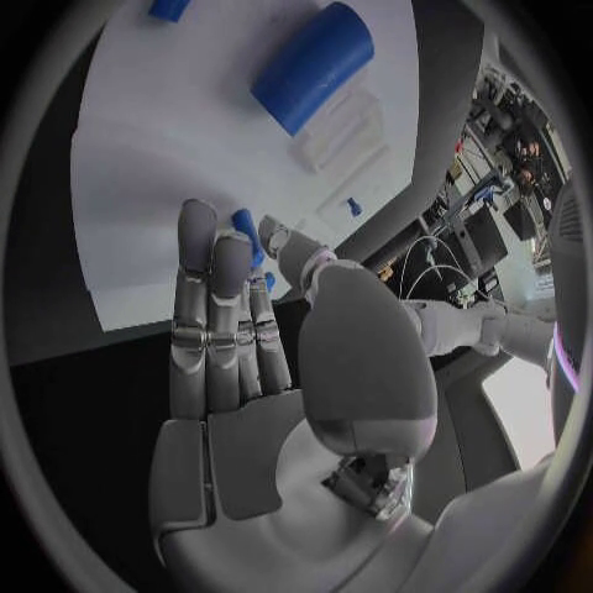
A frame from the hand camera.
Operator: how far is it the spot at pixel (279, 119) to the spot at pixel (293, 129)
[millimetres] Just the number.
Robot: 9
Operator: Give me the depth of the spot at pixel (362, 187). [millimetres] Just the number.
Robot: 189
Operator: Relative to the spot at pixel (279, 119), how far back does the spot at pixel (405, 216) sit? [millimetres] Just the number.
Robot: 369
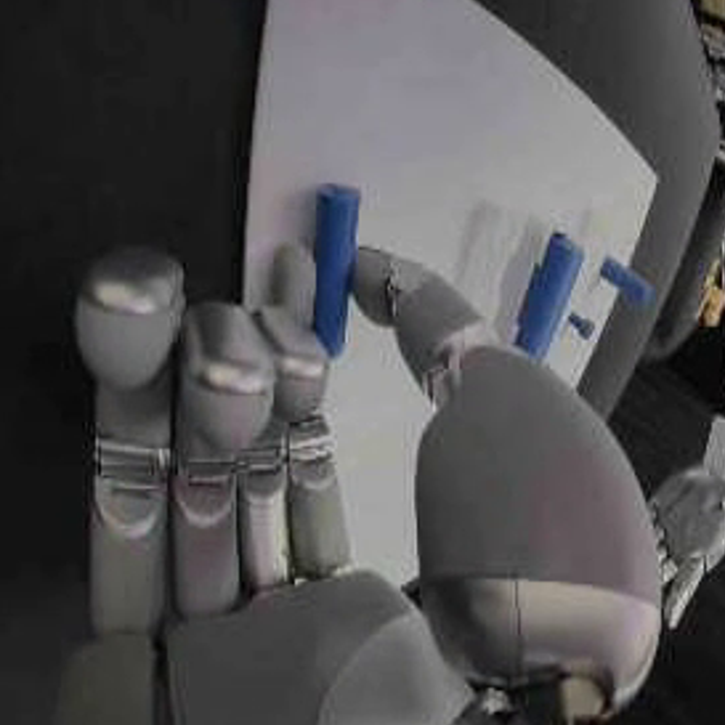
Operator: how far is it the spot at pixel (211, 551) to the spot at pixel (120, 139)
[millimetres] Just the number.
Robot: 97
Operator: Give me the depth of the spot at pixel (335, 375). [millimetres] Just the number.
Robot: 160
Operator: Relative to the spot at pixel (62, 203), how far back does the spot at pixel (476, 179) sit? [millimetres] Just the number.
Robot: 73
